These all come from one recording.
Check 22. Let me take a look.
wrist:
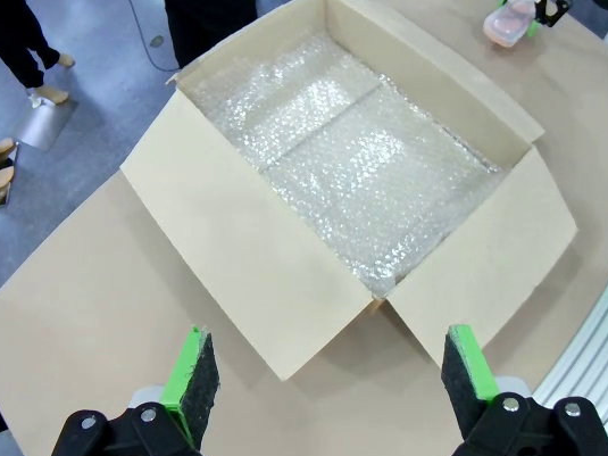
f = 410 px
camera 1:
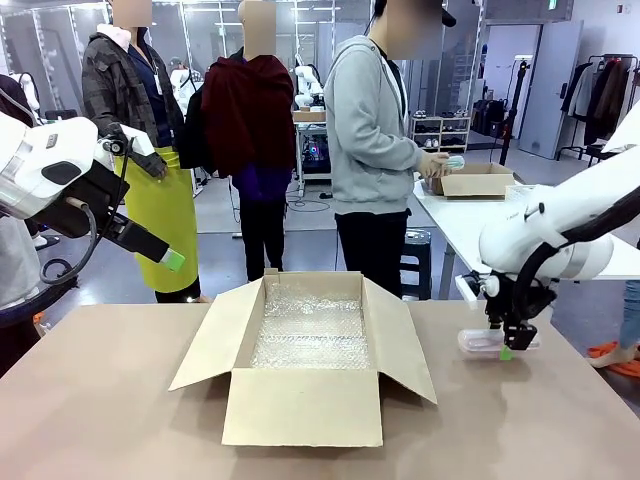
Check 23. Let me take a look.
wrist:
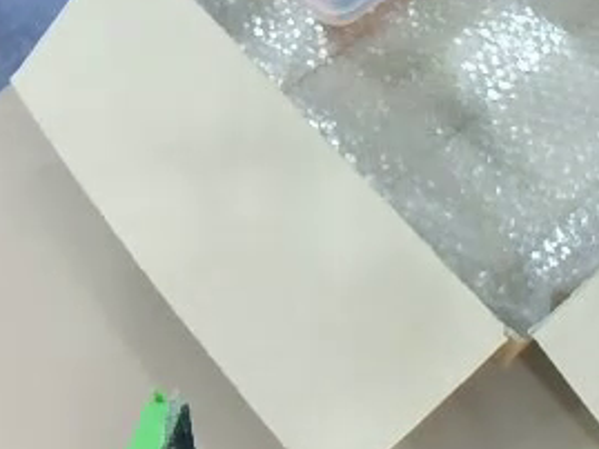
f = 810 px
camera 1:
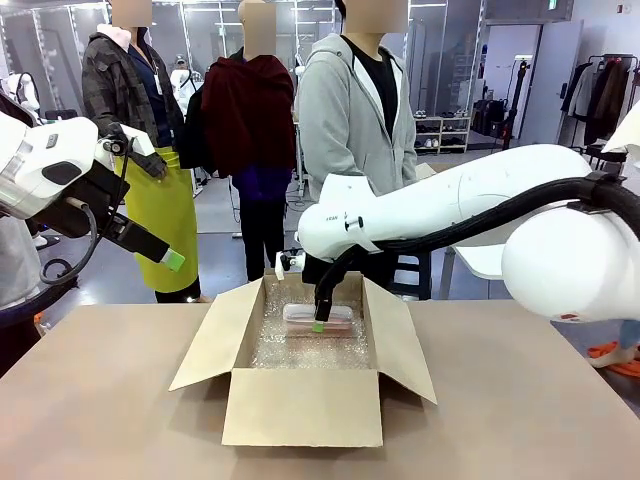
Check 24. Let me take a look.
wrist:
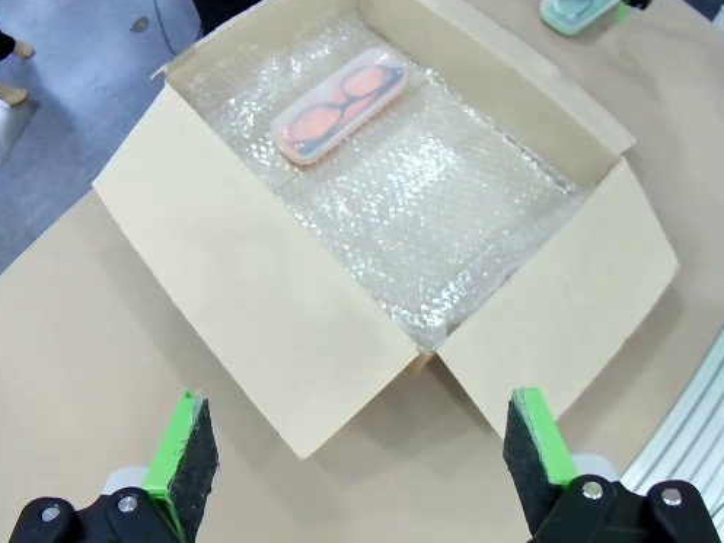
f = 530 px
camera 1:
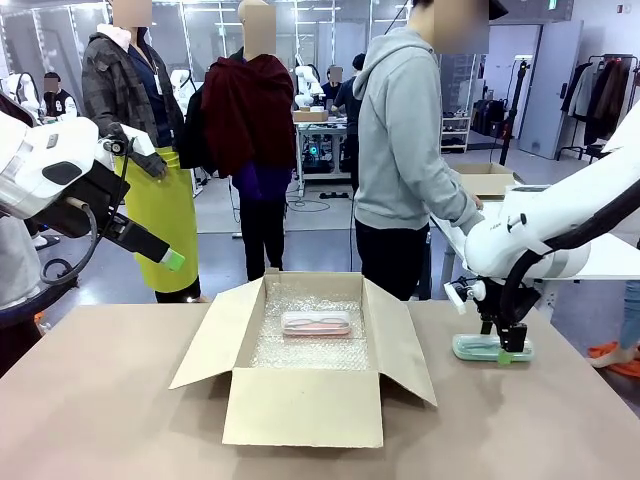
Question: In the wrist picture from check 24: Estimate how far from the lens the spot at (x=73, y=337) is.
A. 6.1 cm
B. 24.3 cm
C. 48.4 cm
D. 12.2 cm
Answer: C. 48.4 cm

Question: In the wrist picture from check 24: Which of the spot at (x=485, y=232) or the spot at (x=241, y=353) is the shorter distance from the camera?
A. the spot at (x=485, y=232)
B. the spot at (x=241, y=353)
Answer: B. the spot at (x=241, y=353)

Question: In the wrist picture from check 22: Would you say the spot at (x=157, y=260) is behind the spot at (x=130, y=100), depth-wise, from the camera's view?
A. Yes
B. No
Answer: B. No

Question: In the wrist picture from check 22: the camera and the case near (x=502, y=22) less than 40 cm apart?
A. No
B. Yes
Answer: A. No

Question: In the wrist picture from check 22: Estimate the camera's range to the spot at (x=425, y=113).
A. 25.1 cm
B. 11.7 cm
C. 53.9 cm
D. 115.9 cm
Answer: C. 53.9 cm

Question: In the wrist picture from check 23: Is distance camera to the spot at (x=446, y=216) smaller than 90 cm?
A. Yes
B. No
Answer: A. Yes

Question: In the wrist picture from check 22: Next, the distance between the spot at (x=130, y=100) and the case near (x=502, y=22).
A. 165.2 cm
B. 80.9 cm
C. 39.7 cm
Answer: A. 165.2 cm

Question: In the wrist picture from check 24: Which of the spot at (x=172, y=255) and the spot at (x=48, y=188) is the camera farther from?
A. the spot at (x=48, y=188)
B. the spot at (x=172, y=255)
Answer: A. the spot at (x=48, y=188)

